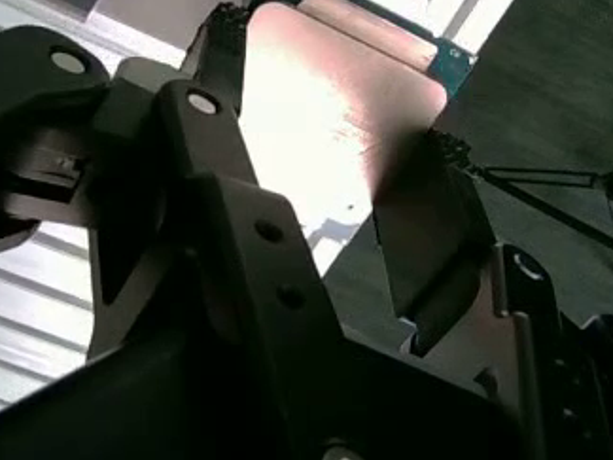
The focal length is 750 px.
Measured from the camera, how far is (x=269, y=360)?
0.070 meters

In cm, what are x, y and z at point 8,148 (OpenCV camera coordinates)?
(-3.9, -1.1, 9.6)

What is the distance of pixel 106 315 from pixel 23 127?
0.089 ft

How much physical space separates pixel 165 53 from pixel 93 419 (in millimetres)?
340

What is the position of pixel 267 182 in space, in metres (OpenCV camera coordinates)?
(-0.008, -0.010, 0.154)

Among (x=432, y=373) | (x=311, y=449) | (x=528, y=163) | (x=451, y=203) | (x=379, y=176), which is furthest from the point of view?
(x=528, y=163)

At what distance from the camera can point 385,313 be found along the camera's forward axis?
165.7 centimetres

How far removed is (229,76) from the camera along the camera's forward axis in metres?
0.122

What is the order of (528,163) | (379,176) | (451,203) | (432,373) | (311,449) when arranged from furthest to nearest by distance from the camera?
1. (528,163)
2. (379,176)
3. (451,203)
4. (432,373)
5. (311,449)

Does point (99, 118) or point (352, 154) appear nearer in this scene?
point (99, 118)

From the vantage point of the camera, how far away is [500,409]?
3.62 inches

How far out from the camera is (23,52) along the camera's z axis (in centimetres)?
9.8

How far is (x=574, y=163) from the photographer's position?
1.427m

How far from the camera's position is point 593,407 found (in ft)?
0.298

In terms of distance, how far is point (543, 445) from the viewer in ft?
0.264

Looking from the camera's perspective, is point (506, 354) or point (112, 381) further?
point (506, 354)

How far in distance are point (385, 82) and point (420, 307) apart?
0.142ft

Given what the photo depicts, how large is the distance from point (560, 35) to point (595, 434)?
1291mm

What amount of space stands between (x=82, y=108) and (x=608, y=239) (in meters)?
1.162

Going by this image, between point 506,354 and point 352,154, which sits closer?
point 506,354

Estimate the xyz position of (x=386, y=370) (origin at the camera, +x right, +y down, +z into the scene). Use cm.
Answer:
(0.9, 1.6, 8.8)

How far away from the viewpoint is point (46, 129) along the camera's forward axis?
0.322ft

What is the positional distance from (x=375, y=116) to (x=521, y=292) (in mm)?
52
